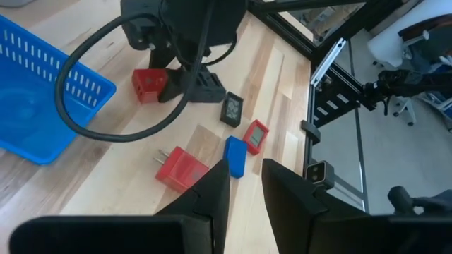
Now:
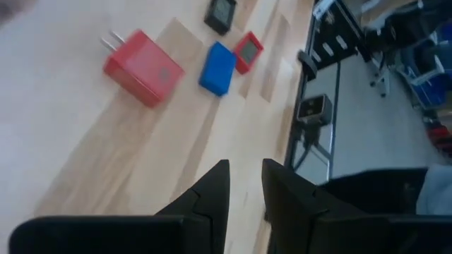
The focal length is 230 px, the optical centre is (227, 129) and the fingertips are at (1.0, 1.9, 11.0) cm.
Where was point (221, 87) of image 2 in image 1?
[238, 172]
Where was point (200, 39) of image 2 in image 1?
[218, 134]
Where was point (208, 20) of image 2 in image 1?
[223, 119]
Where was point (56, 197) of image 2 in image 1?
out of view
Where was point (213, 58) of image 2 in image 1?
[229, 150]
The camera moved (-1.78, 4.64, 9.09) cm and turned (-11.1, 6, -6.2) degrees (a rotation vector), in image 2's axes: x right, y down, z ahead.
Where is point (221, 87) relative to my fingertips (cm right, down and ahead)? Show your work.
In image 1: (238, 172)
Lens distortion: small
Corrected for the turn = (238, 172) rotated by (11.1, -6, 6.2) degrees = (212, 127)
Disparity in y = 127 - 87 = 40 px
Pixels from centre = 127 - 129 = -2 px
Depth = (focal length × move down - pixels from centre × move ahead) / disparity = (230 × 4.64 - (-2) × 9.09) / 40 = (1067.2 - (-18.18)) / 40 = 1085.38 / 40 = 27.1 cm
Right of the camera = (x - centre x) × depth / focal length = (221 - 227) × 27.1 / 230 = -0.7 cm
Down from the camera = (y - centre y) × depth / focal length = (87 - 129) × 27.1 / 230 = -4.9 cm
From the fingertips = (right, down, depth) - fingertips = (-0.7, -4.9, 27.1) - (1.0, 1.9, 11.0) = (-1.7, -6.8, 16.1) cm
Between the fingers? no
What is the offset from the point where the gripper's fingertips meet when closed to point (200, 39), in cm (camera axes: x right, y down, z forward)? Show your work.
In image 1: (218, 134)
Lens distortion: small
Corrected for the turn = (218, 134) rotated by (11.1, -6, 6.2) degrees = (195, 87)
Disparity in y = 87 - 39 = 48 px
Pixels from centre = 87 - 129 = -42 px
Depth = (focal length × move down - pixels from centre × move ahead) / disparity = (230 × 4.64 - (-42) × 9.09) / 48 = (1067.2 - (-381.78)) / 48 = 1448.98 / 48 = 30.2 cm
Right of the camera = (x - centre x) × depth / focal length = (200 - 227) × 30.2 / 230 = -3.5 cm
Down from the camera = (y - centre y) × depth / focal length = (39 - 129) × 30.2 / 230 = -11.8 cm
From the fingertips = (right, down, depth) - fingertips = (-3.5, -11.8, 30.2) - (1.0, 1.9, 11.0) = (-4.5, -13.7, 19.2) cm
Between the fingers? no
